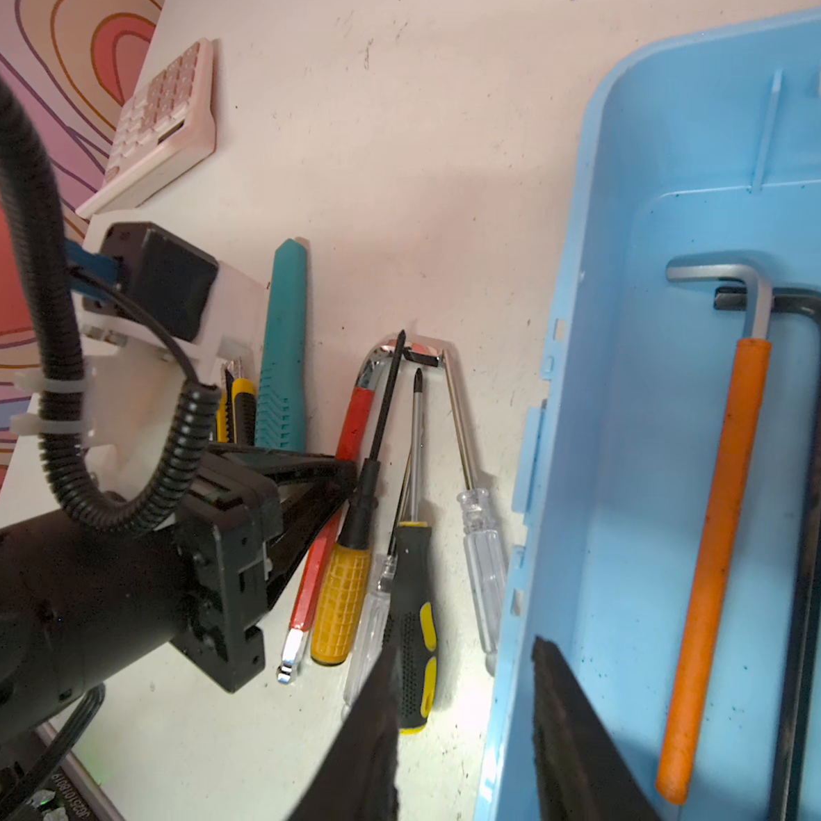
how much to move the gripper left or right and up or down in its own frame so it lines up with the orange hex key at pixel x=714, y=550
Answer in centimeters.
9.4 cm right, 3.4 cm down
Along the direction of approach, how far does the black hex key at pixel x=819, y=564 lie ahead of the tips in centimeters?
~5.8 cm
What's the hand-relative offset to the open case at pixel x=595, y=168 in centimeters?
4.7 cm right, 8.3 cm up, 11.1 cm forward
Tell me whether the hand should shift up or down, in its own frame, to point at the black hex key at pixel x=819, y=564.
down
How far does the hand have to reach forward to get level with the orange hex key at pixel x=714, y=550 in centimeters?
~6.6 cm
